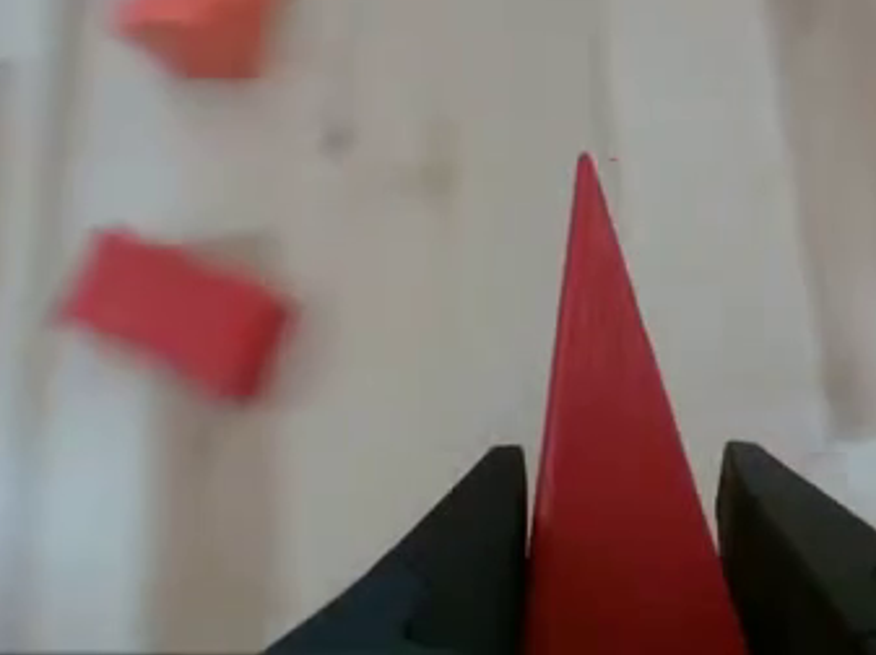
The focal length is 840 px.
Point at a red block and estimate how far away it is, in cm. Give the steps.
Location: (183, 310)
Endpoints: (157, 359), (204, 260)
Size in pixels = sqrt((204 - 157)^2 + (359 - 260)^2) = 110 px
True size ≈ 2.8 cm
Depth = focal length * true size / size in pixels = 840 * 2.8 / 110 = 21.4 cm
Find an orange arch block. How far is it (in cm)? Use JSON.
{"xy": [198, 22], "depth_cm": 22.3}
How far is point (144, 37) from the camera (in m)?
0.23
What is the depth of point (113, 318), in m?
0.22
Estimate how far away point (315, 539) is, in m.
0.21
